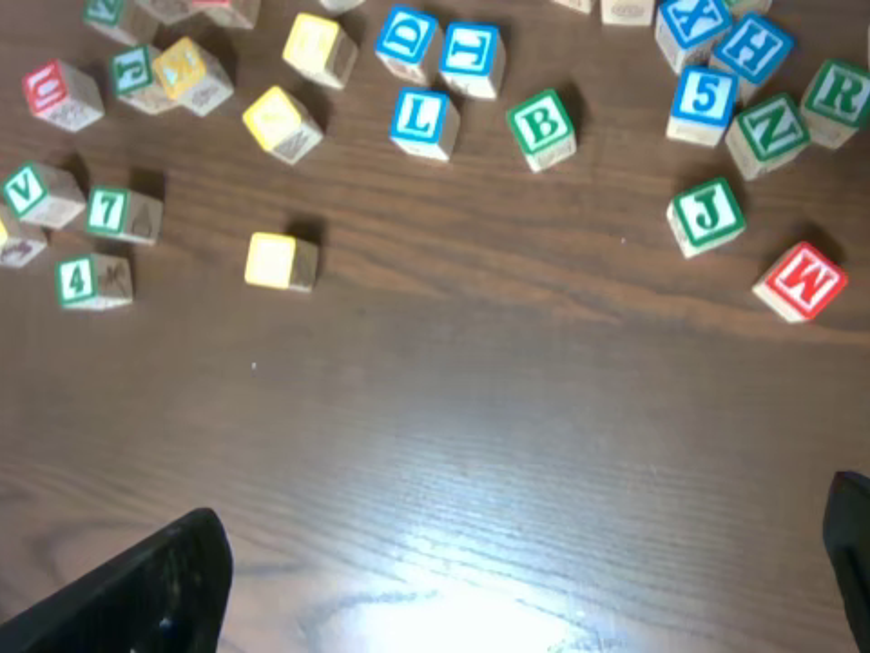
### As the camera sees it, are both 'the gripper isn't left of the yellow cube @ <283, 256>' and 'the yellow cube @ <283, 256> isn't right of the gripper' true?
yes

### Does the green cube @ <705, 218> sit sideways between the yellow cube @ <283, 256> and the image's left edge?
no

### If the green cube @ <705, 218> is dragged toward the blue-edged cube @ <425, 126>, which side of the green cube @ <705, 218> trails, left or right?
right

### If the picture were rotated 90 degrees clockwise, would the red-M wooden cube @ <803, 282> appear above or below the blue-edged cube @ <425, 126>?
below

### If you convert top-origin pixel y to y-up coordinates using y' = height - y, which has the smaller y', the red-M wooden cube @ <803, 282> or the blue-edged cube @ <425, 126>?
the red-M wooden cube

